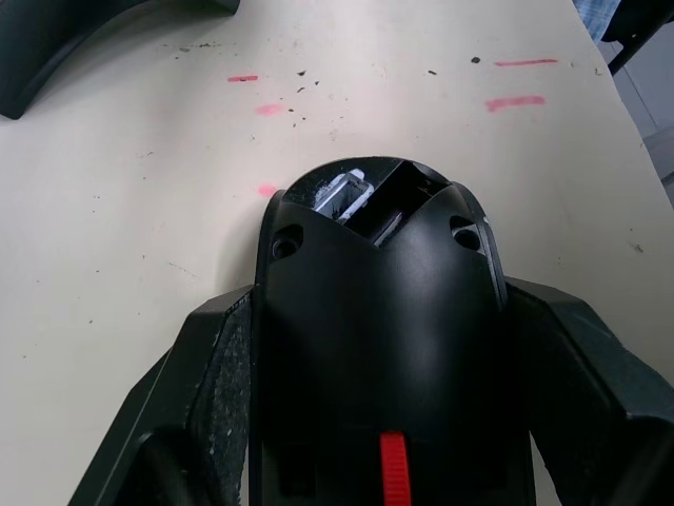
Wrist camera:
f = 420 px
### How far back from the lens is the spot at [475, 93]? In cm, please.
14.8 cm

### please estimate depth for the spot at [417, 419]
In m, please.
0.075 m

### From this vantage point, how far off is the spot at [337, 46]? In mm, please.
161 mm

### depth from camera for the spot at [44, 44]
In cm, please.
14.9 cm

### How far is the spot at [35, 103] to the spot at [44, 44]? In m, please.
0.022 m

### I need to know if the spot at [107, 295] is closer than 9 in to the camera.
yes

